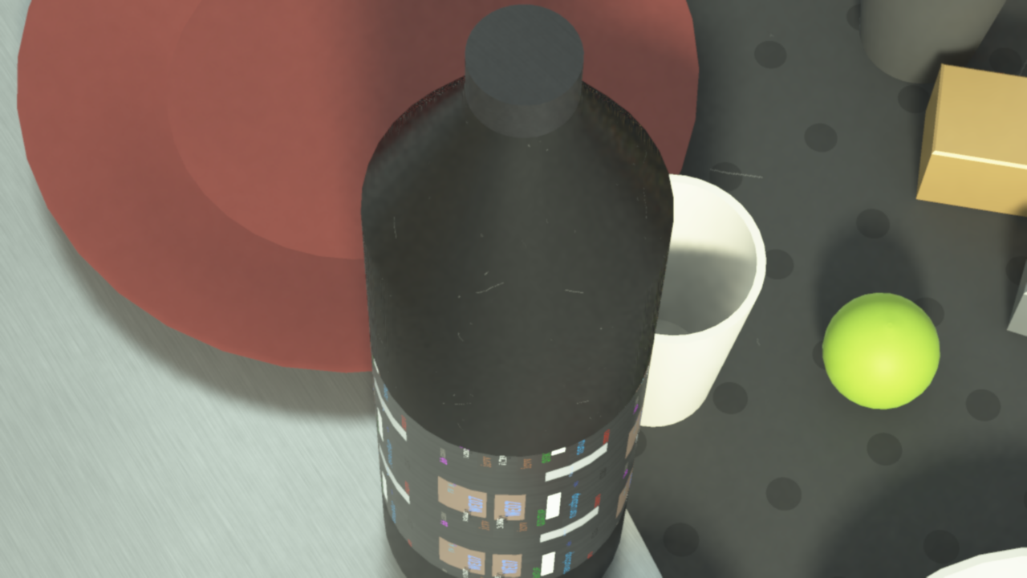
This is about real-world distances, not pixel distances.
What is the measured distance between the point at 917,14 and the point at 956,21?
1.5cm

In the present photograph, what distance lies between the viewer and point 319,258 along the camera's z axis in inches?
36.63

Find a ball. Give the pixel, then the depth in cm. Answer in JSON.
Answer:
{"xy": [881, 351], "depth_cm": 87.7}

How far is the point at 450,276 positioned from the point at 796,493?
0.28m

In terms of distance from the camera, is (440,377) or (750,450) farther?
(750,450)

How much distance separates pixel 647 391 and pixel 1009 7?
249mm

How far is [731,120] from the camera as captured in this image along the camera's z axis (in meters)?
0.97

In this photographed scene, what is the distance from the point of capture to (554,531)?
31.31 inches

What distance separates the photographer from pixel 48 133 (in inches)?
36.81

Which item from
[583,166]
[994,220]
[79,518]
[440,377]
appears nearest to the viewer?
[583,166]

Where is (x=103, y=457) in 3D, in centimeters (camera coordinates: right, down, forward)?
(-15.1, 6.2, 89.7)

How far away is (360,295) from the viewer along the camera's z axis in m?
0.92

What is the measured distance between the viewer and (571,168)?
0.64m

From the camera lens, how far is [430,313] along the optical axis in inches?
26.16

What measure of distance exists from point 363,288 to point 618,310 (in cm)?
26.7

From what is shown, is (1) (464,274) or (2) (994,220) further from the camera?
(2) (994,220)

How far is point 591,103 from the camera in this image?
0.64 m

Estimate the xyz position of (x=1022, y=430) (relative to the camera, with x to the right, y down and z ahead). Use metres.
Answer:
(0.190, 0.053, 0.909)
